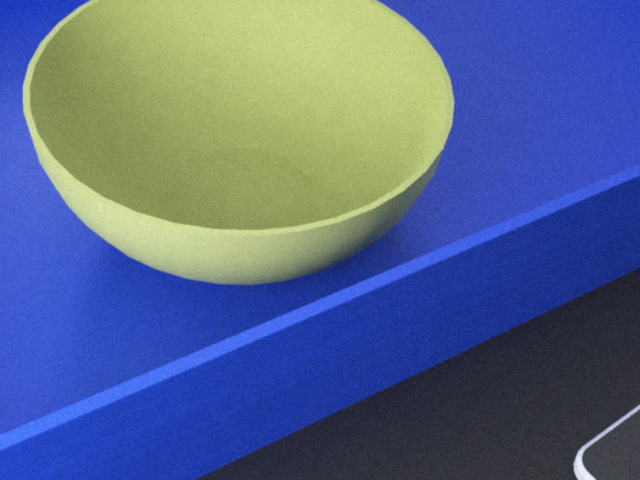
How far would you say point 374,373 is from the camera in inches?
18.99

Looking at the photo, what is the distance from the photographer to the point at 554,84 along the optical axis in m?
0.658

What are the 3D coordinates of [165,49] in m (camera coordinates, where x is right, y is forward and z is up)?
(-0.082, 0.589, 0.101)

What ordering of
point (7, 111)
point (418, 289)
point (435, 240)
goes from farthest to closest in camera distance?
point (7, 111), point (435, 240), point (418, 289)

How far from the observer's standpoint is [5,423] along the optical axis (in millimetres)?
468

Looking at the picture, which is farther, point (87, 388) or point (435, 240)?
point (435, 240)

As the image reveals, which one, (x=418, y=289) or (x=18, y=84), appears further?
(x=18, y=84)

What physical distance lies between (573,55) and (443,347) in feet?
0.854

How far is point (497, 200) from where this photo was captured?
584mm

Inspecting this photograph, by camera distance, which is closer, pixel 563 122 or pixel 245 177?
pixel 245 177

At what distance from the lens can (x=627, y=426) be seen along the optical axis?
0.481 metres

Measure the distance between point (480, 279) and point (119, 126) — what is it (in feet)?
0.692

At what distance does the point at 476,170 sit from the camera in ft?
1.966

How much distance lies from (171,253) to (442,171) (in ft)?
0.631

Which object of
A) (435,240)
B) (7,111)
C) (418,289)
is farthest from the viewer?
(7,111)

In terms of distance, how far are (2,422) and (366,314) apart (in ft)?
0.530

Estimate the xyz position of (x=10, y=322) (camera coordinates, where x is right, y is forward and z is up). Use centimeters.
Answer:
(-14.1, 50.6, -3.8)

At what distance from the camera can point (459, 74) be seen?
0.658 m

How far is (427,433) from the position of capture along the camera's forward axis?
0.482 metres

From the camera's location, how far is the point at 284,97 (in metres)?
0.602

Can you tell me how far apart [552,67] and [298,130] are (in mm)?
174

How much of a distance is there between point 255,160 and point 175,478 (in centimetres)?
19.7

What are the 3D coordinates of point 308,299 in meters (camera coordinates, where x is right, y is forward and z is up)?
(-0.005, 0.527, -0.028)
